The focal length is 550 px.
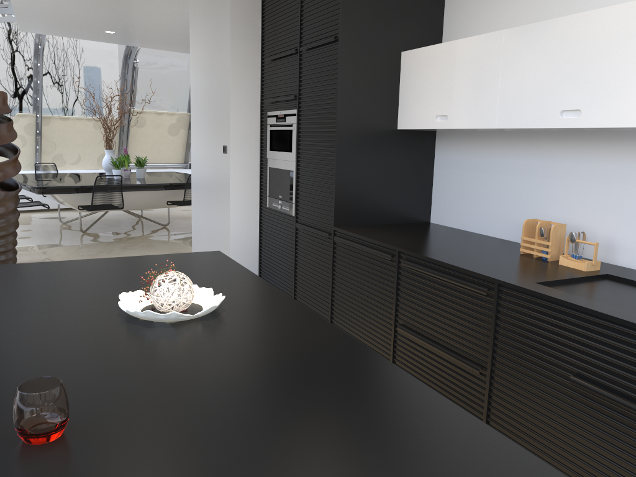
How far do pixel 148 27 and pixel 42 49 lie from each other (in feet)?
9.22

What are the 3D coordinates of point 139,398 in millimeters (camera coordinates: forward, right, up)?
(1215, -394, -353)

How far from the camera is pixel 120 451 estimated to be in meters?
1.01

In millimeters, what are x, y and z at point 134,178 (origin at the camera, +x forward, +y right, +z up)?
(8590, -2862, 935)

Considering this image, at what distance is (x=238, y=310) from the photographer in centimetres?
185

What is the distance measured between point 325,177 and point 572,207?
1.58 meters

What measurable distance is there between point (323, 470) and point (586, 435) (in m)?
1.51

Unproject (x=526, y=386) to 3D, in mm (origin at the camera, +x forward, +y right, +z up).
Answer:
(2289, 869, -616)

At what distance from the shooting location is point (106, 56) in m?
10.2

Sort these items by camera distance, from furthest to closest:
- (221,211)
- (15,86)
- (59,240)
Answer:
(15,86) > (59,240) > (221,211)

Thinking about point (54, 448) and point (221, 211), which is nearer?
point (54, 448)

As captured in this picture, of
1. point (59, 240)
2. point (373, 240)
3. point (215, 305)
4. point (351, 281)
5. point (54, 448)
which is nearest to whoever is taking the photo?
point (54, 448)

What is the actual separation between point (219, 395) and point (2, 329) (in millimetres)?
798

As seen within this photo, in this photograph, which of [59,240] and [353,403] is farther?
[59,240]

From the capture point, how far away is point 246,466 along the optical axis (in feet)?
3.20

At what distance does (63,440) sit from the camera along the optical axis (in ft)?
3.41

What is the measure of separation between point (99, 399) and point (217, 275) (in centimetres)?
113

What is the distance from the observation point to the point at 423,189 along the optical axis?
4013 millimetres

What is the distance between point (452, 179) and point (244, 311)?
241 centimetres

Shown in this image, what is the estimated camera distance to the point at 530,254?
2959 mm

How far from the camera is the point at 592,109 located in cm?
247

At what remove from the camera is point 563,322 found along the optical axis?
212cm

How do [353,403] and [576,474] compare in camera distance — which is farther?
[576,474]
